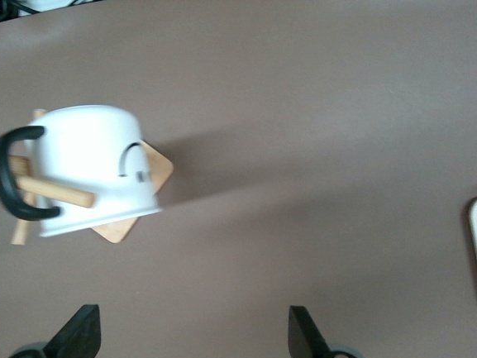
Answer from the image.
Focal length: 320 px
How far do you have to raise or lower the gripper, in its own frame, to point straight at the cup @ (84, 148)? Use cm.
For the arm to point straight at the cup @ (84, 148), its up/down shift in the end effector's frame is 9.4 cm up.
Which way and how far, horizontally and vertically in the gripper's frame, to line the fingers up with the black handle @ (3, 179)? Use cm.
It's 12.1 cm to the left and 7.3 cm up in the gripper's frame.
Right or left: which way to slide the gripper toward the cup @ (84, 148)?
Pretty sure it's left.
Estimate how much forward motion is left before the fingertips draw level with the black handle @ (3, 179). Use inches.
Around 1.6 in to go.
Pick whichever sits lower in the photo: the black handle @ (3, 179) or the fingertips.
In the photo, the fingertips appear lower than the black handle @ (3, 179).
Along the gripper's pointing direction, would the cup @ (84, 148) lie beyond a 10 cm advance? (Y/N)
N.
